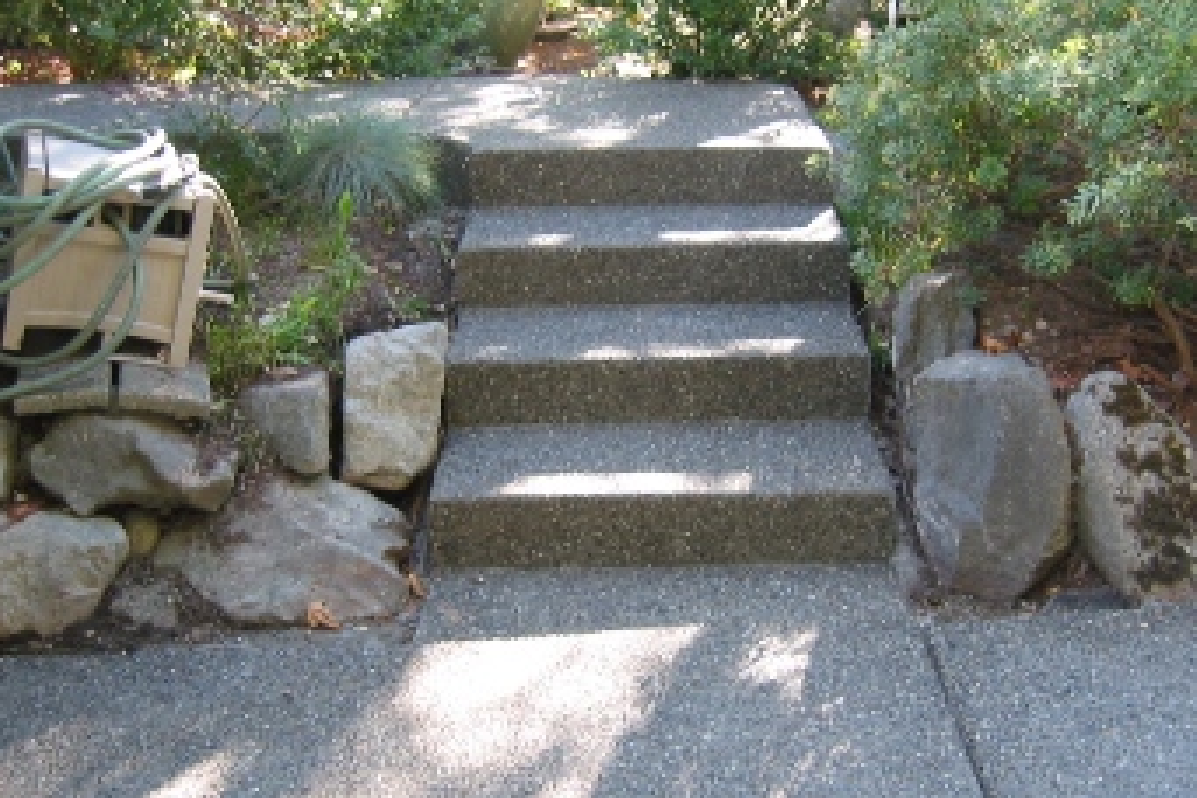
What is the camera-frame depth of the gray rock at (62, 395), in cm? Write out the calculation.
Edges: (12, 404), (114, 394)
Real size across the view ≈ 24.6 cm
Size in the image = √((114 − 12)² + (404 − 394)²) = 102 px
Focal length ≈ 1420 px
Depth = focal length × real size / size in the image = 1420 × 24.6 / 102 = 342.5 cm
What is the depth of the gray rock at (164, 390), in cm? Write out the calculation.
Edges: (115, 391), (212, 393)
Real size across the view ≈ 23.5 cm
Size in the image = √((212 − 115)² + (393 − 391)²) = 97 px
Depth = focal length × real size / size in the image = 1420 × 23.5 / 97 = 344.0 cm
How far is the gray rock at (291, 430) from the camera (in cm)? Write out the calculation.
Edges: (311, 370), (311, 477)
Real size across the view ≈ 26.9 cm
Size in the image = 477 − 370 = 107 px
Depth = focal length × real size / size in the image = 1420 × 26.9 / 107 = 357.0 cm
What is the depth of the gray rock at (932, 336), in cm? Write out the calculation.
Edges: (909, 280), (908, 388)
Real size across the view ≈ 29.1 cm
Size in the image = √((909 − 908)² + (388 − 280)²) = 108 px
Depth = focal length × real size / size in the image = 1420 × 29.1 / 108 = 382.6 cm
